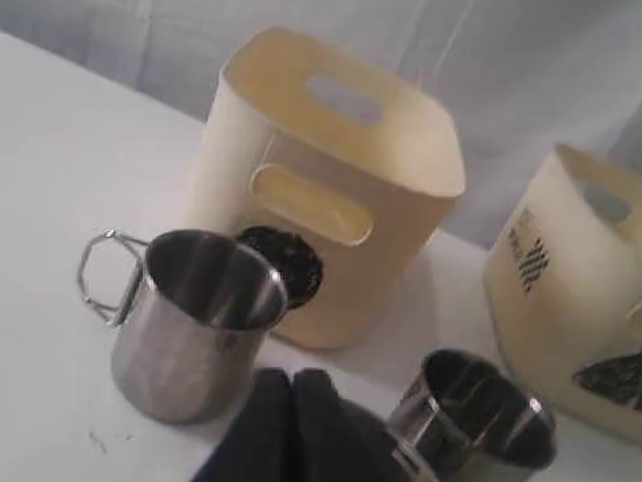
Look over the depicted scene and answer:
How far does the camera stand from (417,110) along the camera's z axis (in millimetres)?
590

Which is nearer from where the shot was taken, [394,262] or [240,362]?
[240,362]

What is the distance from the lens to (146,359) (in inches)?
13.20

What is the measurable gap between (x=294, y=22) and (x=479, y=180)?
278 millimetres

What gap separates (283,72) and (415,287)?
237mm

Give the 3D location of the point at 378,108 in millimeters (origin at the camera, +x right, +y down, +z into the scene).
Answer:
(58, -135, 674)

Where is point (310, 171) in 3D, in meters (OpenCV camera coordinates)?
(-0.006, -0.039, 0.372)

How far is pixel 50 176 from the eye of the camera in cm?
52.0

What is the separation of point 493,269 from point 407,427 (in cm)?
33.9

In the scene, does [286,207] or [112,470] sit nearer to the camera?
[112,470]

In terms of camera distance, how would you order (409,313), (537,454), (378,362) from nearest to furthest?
(537,454), (378,362), (409,313)

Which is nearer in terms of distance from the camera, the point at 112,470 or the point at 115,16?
the point at 112,470

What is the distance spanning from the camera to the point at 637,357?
51.4 centimetres

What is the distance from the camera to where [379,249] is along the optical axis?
400mm

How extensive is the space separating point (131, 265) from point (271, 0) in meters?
0.361

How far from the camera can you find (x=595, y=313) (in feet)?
1.673

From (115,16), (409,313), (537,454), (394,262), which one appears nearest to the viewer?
(537,454)

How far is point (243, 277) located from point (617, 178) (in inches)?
18.68

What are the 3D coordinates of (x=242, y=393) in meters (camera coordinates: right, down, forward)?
(-0.049, 0.094, 0.405)

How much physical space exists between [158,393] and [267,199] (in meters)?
0.134

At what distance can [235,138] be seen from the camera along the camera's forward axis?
379mm

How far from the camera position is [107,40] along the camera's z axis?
725 mm

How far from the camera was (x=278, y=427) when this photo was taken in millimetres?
93
